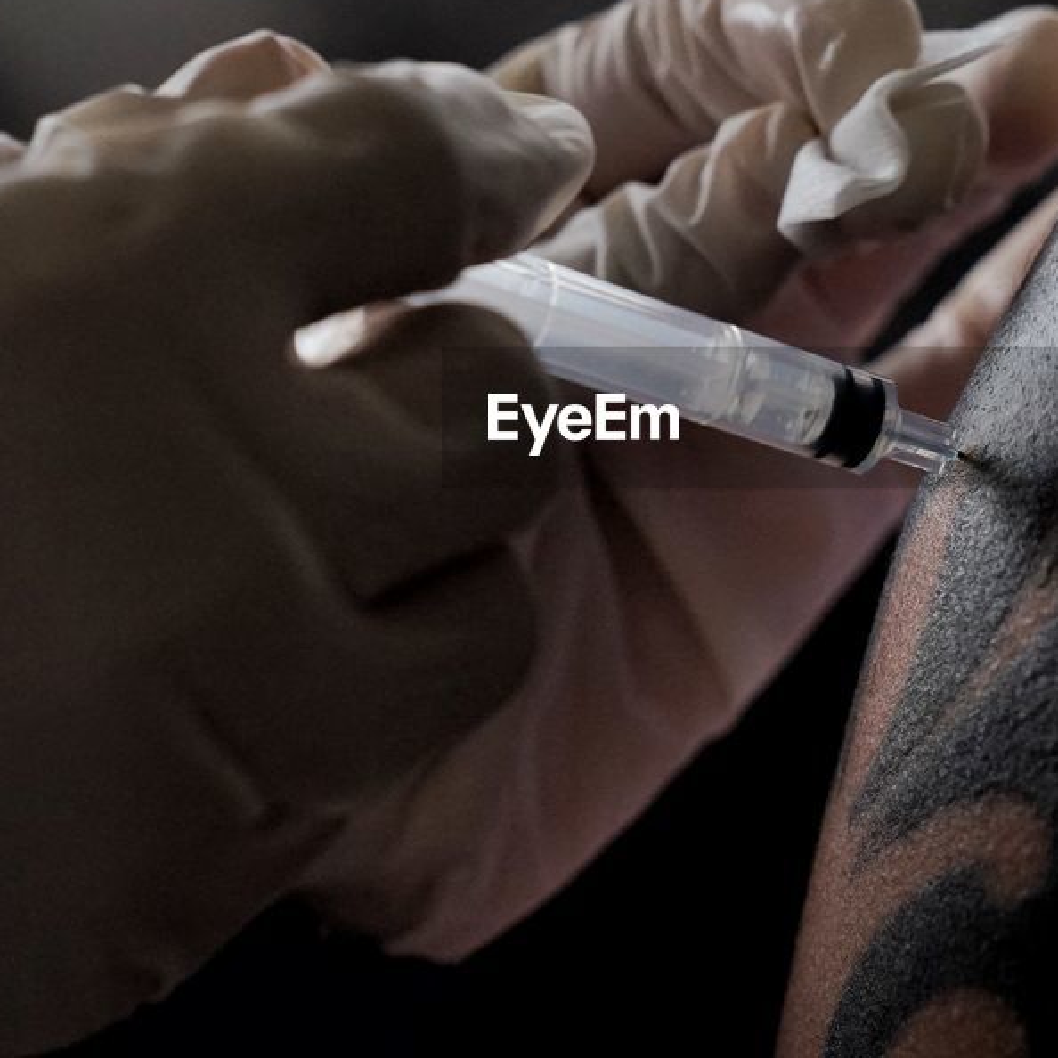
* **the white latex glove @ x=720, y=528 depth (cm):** 25.4
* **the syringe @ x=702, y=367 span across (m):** 0.010
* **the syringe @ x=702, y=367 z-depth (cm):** 21.0
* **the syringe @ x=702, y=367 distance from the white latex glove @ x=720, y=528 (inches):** 1.9
